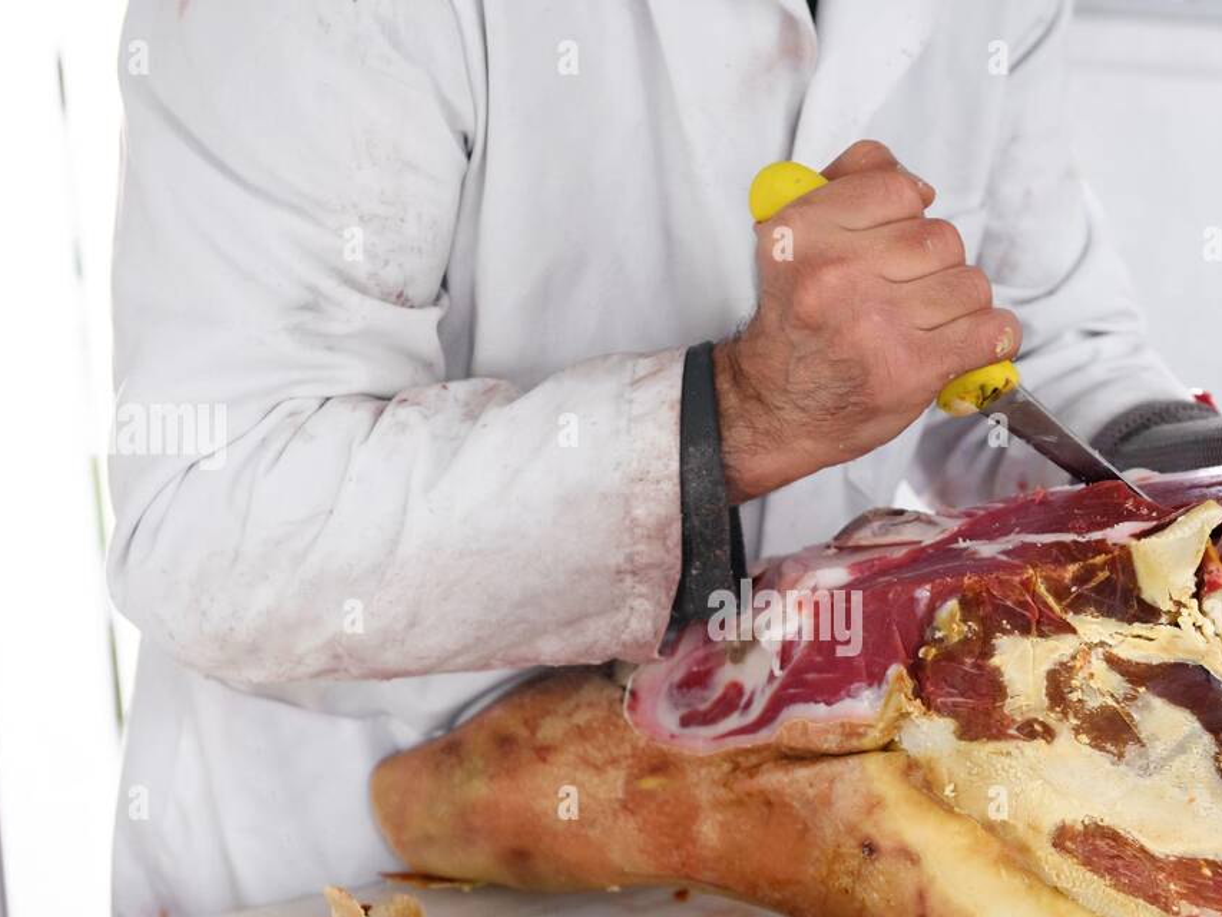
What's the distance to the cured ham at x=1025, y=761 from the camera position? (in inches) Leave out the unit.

56.4

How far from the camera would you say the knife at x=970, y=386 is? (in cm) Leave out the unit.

148.2

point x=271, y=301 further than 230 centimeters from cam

no

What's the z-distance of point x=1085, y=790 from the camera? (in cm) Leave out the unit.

142.6

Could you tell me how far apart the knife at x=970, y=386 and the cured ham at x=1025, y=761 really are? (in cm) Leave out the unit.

19.5

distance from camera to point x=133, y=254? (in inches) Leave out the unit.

59.6

